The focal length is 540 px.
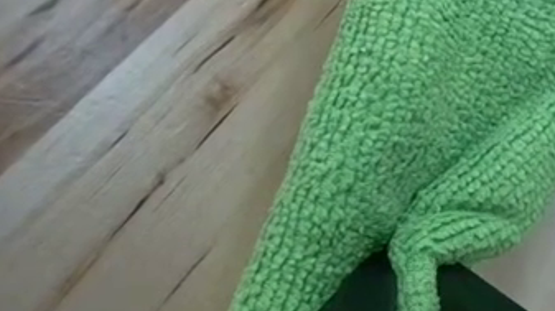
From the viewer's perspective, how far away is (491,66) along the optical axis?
0.354ft

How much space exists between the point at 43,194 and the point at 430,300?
0.208ft

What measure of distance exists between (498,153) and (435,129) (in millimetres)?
14

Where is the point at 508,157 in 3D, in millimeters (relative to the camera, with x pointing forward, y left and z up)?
(102, -46, 0)

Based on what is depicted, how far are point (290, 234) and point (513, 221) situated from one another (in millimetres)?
45

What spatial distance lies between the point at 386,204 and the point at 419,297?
0.019 metres

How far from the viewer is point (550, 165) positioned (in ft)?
0.339

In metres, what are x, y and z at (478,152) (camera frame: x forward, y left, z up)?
(0.104, -0.041, 0.001)

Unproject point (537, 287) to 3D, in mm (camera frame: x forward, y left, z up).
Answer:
(141, -74, -38)

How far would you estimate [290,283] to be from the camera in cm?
9.1

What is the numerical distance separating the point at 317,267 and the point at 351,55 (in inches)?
1.55

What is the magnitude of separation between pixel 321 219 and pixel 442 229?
0.89 inches

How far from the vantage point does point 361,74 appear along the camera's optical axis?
9.8 cm

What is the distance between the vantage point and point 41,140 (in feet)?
0.290

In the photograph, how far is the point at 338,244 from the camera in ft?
0.307

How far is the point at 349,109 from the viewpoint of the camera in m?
0.097

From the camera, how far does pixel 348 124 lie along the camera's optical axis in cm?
9.6

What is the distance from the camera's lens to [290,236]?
0.304ft
